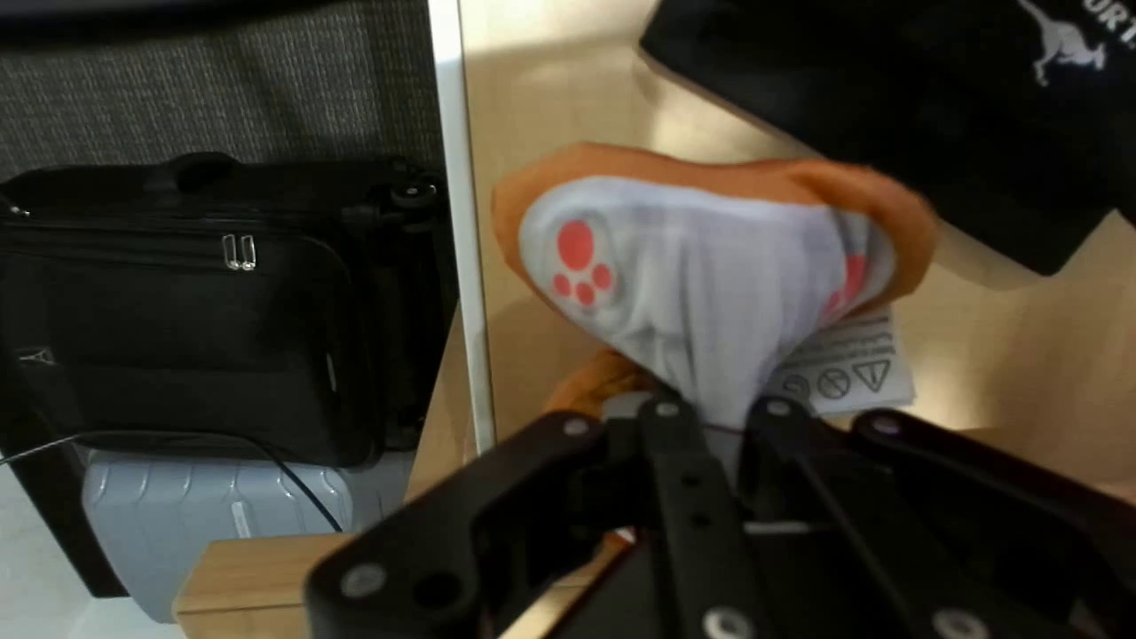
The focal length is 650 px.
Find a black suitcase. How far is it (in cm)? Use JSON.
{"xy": [223, 304], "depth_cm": 73.9}
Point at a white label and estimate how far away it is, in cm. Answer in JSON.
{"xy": [846, 369], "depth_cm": 15.3}
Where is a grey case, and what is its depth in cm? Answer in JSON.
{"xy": [167, 504], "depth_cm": 90.9}
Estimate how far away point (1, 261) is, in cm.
72.5
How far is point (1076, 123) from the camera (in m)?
0.180
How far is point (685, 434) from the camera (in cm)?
12.0
